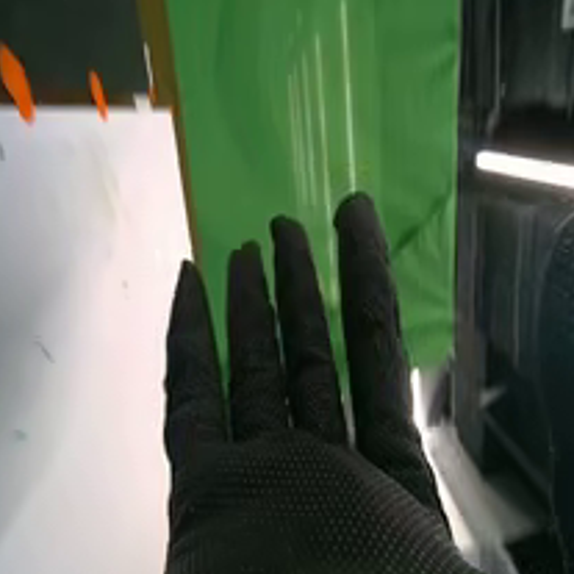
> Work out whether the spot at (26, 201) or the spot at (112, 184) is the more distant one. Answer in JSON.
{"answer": "spot at (112, 184)"}
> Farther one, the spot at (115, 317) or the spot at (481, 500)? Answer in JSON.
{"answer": "spot at (481, 500)"}
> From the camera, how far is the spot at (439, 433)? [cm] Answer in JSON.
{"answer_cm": 365.9}
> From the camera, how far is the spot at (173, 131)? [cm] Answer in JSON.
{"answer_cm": 45.8}
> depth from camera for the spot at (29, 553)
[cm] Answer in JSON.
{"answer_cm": 15.1}
